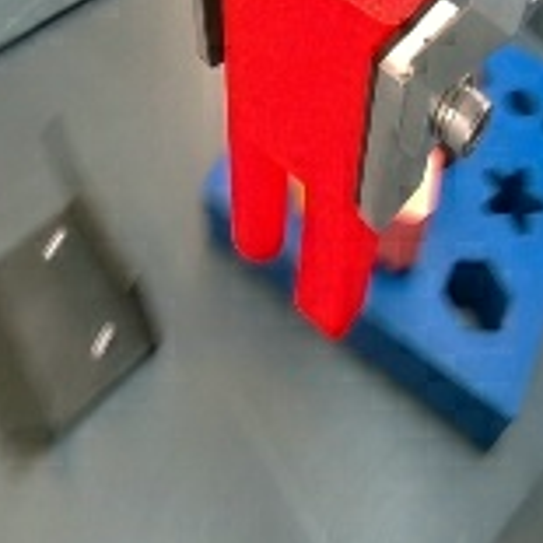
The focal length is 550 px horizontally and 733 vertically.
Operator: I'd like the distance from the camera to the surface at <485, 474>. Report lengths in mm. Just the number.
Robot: 357
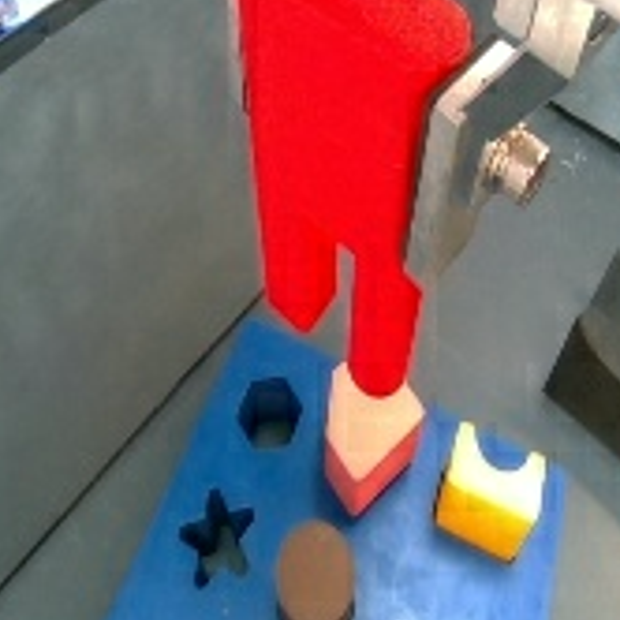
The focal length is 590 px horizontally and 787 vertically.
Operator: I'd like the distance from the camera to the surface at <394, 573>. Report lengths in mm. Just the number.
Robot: 348
